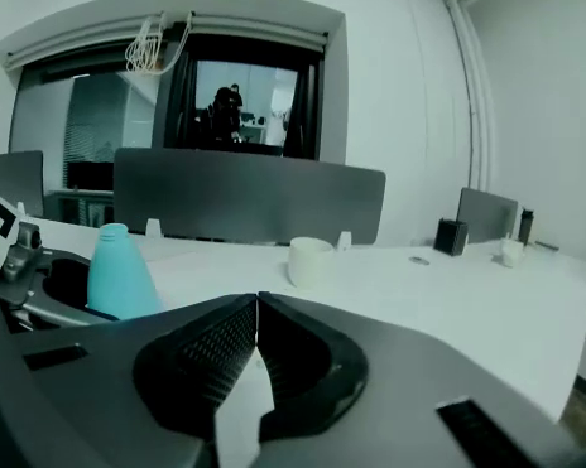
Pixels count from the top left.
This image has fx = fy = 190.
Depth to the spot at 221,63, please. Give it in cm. 79.0
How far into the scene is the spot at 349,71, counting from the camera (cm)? 60.0
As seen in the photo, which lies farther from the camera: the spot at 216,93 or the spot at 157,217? spot at 216,93
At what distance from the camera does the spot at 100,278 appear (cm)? 12.4
